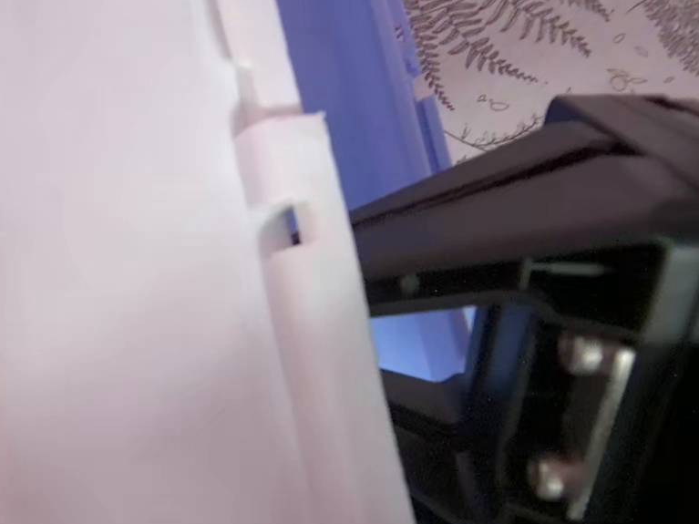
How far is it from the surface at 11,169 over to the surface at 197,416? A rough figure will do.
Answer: 4cm
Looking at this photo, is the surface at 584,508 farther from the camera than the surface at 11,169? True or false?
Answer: true
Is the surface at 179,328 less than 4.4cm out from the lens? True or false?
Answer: false
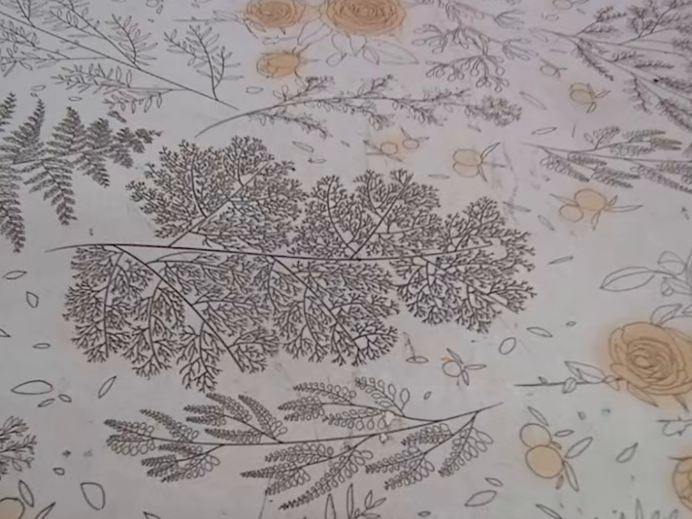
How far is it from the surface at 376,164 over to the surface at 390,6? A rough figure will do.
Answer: 11cm
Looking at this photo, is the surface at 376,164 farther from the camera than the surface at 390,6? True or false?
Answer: false
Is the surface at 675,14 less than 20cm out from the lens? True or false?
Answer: false
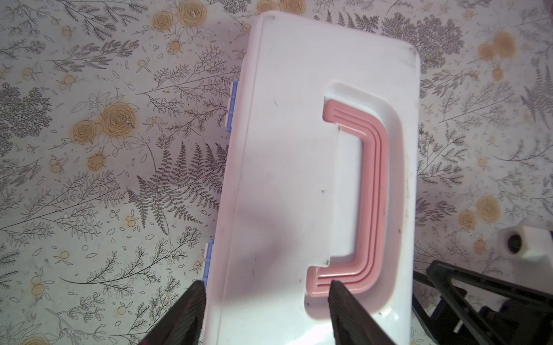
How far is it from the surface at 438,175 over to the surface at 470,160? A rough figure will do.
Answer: 6cm
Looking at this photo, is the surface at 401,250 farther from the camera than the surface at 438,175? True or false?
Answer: false
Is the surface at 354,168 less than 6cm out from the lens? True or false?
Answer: false
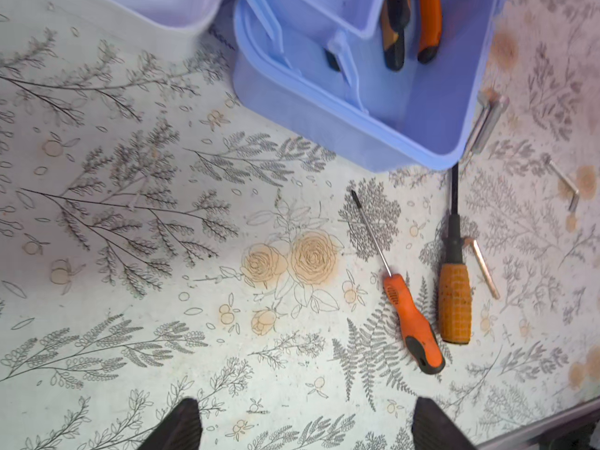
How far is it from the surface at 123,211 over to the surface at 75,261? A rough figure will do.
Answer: 4cm
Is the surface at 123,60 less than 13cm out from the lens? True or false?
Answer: false
